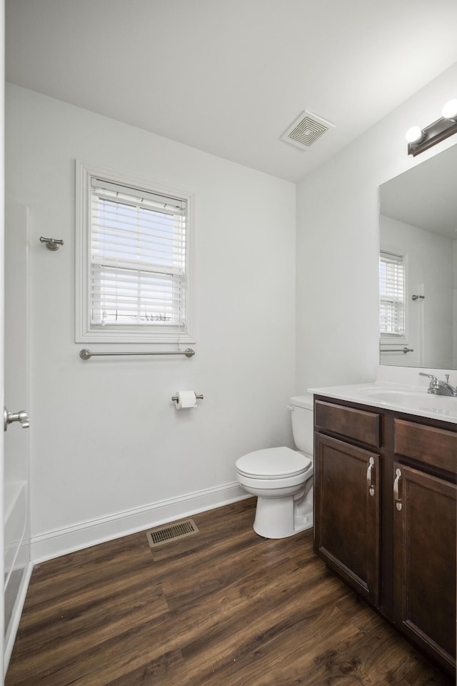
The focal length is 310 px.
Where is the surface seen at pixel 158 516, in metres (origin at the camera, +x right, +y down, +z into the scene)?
(-0.45, 1.11, 2.00)

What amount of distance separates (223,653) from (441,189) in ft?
7.57

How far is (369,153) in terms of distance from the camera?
77.2 inches

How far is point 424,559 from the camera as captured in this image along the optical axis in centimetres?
109

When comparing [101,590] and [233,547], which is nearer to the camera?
[101,590]

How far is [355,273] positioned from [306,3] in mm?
1327

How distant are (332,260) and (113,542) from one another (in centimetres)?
230

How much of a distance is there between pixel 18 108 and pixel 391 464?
97.6 inches

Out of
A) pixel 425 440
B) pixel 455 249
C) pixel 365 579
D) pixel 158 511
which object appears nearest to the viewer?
pixel 425 440

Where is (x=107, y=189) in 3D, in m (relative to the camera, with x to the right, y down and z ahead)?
(-0.73, -0.93, 1.88)

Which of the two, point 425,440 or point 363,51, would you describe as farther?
point 363,51

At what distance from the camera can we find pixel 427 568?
3.54ft

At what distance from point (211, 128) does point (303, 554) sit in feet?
8.45

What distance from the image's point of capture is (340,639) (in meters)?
1.21

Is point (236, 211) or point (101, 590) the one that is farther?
point (236, 211)

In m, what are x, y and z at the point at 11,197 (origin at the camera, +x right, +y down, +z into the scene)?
(-1.08, -0.72, 1.56)

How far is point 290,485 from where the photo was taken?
5.86 ft

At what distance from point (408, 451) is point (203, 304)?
1.48 metres

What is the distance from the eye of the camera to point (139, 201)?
198 centimetres

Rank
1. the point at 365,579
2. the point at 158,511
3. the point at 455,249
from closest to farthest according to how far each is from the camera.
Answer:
1. the point at 365,579
2. the point at 455,249
3. the point at 158,511

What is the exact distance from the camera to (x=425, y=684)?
3.45ft

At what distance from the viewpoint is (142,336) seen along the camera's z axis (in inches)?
77.4

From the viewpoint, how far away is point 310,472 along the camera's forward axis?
1882mm
